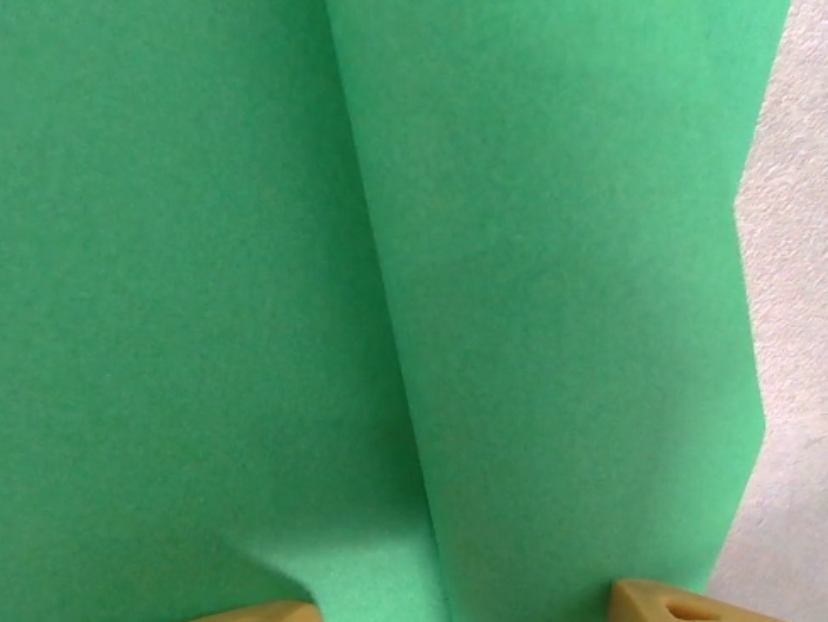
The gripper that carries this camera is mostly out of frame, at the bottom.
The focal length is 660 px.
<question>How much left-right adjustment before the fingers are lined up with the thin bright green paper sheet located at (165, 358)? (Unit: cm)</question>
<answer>3.3 centimeters left.</answer>
